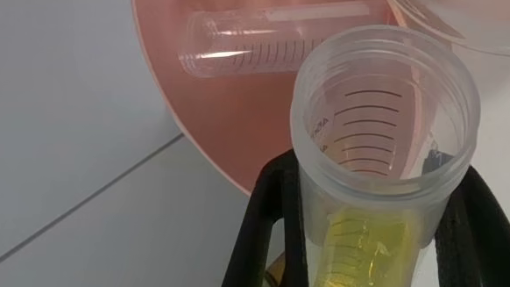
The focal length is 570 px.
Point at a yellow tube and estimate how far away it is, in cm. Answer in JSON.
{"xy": [371, 227], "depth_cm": 10.6}
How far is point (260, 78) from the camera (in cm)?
30.1
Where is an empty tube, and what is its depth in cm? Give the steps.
Pixel: (265, 39)
Opposite edges: (282, 7), (287, 72)
Size in pixels = √((287 − 282)² + (72 − 7)²) = 65 px
True size ≈ 3.1 cm
Depth = focal length × true size ÷ size in pixels = 570 × 3.1 ÷ 65 = 27.2 cm
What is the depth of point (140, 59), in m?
0.38
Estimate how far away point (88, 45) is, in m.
0.33
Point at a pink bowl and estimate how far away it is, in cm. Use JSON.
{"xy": [230, 115], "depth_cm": 29.5}
